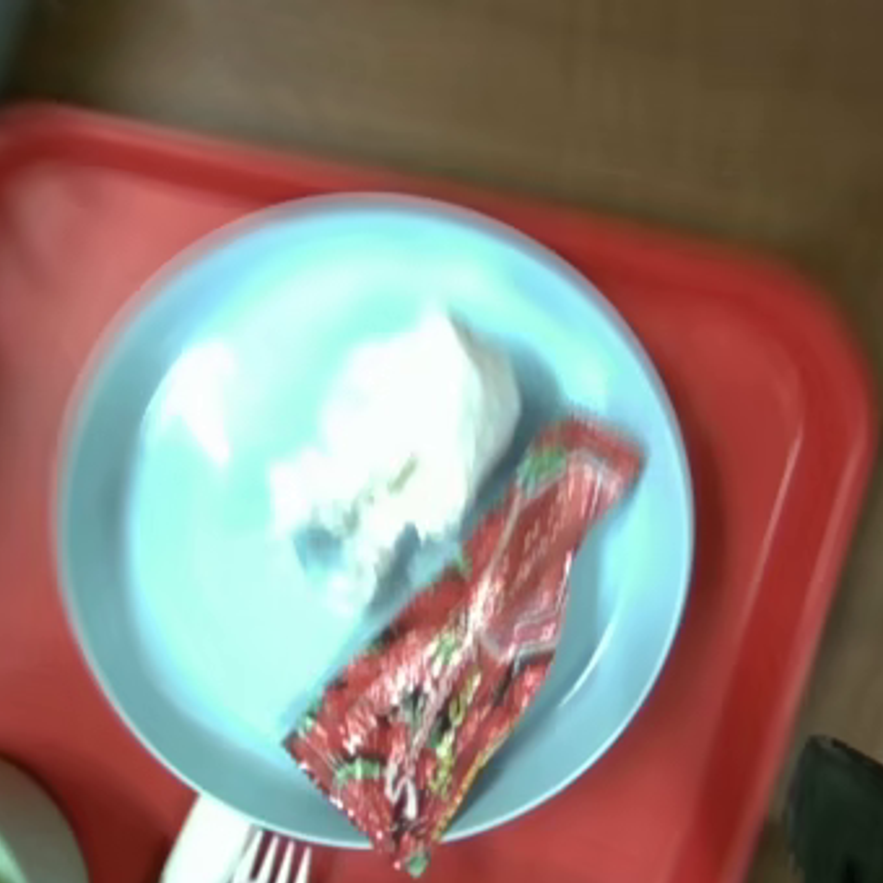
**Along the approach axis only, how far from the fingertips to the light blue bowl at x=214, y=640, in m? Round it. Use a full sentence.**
The forward offset of the light blue bowl at x=214, y=640 from the gripper's fingertips along the gripper's axis is 0.15 meters.

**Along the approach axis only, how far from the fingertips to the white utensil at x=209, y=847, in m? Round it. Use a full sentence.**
The forward offset of the white utensil at x=209, y=847 from the gripper's fingertips along the gripper's axis is 0.12 meters.

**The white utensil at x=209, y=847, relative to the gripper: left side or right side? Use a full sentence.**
The side of the gripper that the white utensil at x=209, y=847 is on is the left.

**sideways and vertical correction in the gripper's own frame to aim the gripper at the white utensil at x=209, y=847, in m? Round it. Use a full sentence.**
It's 0.05 meters to the left and 0.15 meters down in the gripper's frame.

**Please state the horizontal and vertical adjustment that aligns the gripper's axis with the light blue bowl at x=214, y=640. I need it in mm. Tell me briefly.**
Shift 54 millimeters to the left and 90 millimeters down.

